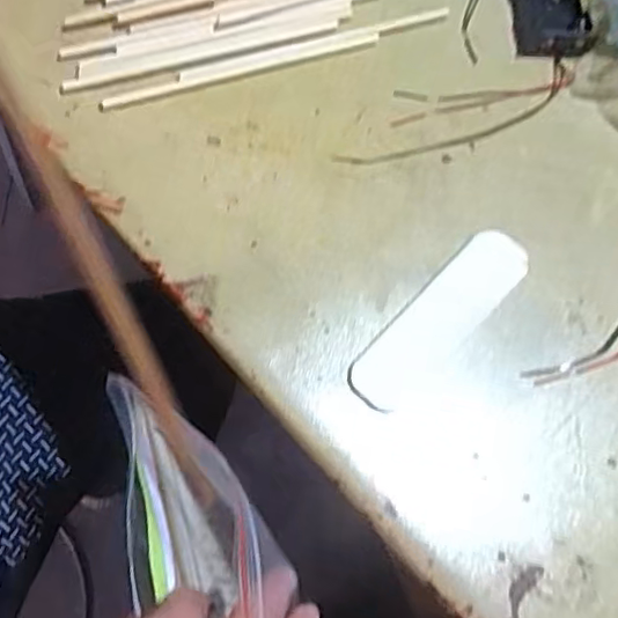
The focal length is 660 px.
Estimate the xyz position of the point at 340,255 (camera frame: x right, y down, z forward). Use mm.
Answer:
(10, -26, 323)

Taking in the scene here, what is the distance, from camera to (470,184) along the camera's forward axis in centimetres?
35.1

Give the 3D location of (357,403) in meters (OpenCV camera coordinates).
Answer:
(0.016, 0.040, 0.299)

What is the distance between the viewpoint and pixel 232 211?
31.9 centimetres

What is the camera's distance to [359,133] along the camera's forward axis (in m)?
0.349

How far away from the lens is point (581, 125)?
37.5 centimetres

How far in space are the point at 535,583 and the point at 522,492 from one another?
1.35 inches

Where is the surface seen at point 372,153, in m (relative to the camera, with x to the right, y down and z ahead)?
(0.026, -0.078, 0.347)

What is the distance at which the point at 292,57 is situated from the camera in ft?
1.168

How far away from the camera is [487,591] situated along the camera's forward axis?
0.283m

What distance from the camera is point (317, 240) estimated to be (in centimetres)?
32.4

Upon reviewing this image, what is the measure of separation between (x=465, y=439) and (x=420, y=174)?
0.130m

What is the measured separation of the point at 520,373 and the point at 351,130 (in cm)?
14.0

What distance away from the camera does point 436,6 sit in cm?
38.4

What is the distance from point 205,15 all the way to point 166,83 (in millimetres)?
48

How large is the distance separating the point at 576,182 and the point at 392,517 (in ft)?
0.617

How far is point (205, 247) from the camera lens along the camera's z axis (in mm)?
309
